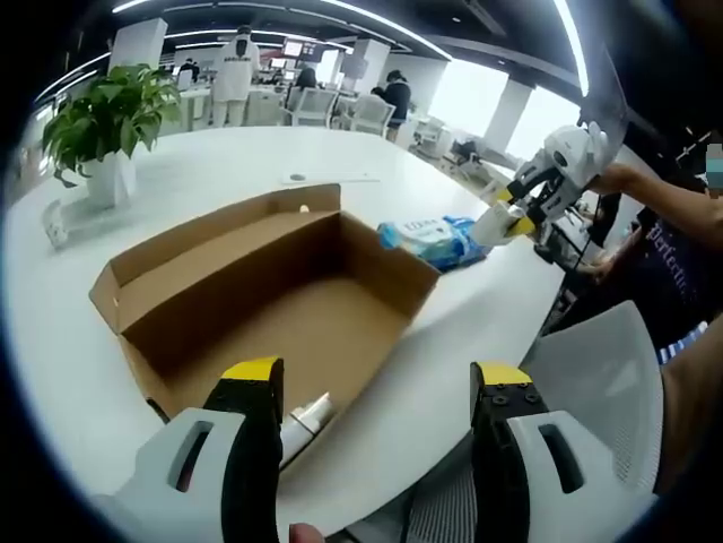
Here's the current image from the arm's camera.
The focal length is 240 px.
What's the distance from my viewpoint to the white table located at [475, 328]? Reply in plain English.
343 millimeters.
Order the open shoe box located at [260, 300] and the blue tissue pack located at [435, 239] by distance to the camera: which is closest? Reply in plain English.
The closer one is the open shoe box.
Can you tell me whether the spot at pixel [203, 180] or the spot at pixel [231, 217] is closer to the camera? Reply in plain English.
The spot at pixel [231, 217] is closest.
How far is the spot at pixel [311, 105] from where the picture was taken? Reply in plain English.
Roughly 2282 millimeters from the viewpoint.
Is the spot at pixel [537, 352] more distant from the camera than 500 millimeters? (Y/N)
N.
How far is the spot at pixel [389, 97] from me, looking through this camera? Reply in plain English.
About 2867 millimeters.
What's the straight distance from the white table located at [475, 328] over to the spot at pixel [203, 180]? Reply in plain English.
That's roughly 624 millimeters.
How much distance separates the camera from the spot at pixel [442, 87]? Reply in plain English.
Close to 4381 millimeters.
